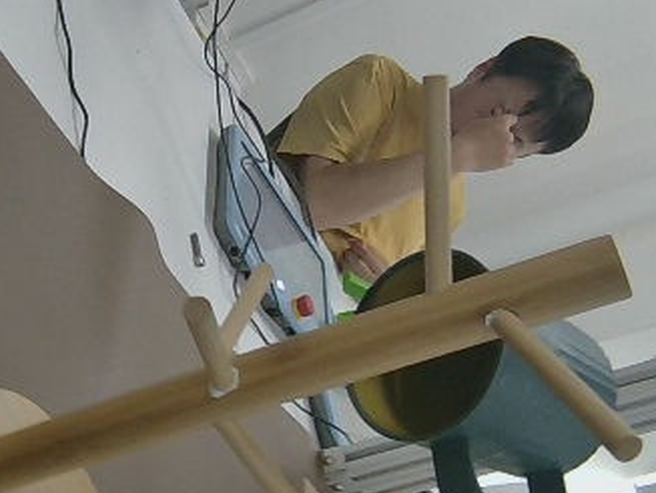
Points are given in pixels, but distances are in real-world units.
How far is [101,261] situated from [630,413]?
46.4 cm

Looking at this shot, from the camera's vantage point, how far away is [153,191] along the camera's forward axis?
100.2 centimetres

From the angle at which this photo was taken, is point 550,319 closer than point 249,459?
Yes

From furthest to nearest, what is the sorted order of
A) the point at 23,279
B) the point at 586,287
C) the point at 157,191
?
the point at 157,191, the point at 23,279, the point at 586,287

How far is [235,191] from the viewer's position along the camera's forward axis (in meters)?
1.171

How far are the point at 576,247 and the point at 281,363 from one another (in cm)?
11.7

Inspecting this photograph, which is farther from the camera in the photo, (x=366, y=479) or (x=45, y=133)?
(x=366, y=479)

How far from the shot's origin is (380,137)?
1.661 m

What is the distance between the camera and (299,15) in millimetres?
2706

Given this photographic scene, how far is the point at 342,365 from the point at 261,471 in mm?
59

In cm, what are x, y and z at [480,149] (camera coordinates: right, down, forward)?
(24.5, -15.7, 155.4)

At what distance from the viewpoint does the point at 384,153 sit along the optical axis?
166.7 centimetres

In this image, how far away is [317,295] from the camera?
4.413 feet

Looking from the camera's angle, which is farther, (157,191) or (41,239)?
(157,191)

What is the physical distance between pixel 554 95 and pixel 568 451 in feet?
3.976

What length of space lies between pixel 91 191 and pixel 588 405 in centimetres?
41.8

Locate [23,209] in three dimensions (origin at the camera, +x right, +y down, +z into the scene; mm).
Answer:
(-177, -22, 528)

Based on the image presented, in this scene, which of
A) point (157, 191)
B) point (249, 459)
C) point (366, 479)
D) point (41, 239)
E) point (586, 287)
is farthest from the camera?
point (157, 191)

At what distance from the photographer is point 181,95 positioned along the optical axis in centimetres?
120.2

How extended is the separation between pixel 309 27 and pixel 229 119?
143.9 centimetres

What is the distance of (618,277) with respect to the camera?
13.08 inches

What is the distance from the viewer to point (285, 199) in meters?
1.369

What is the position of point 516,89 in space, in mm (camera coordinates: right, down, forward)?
(306, -257, 1580)
